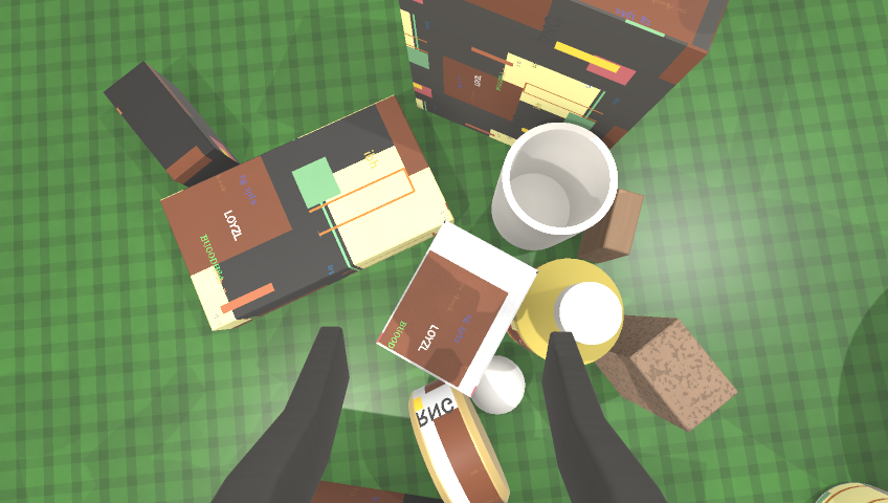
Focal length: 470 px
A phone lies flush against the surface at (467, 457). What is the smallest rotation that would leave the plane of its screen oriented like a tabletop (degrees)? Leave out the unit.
4
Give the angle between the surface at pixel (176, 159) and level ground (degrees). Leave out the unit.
0
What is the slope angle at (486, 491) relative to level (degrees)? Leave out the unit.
30
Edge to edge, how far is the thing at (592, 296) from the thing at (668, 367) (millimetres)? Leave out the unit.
7
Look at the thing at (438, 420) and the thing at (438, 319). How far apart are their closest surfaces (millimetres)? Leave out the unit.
11
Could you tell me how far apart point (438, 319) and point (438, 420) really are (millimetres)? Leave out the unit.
109
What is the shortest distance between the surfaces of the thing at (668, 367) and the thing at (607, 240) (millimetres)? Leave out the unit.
40
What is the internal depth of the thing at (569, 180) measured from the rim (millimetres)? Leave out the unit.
89
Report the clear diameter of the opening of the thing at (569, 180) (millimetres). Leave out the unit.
59
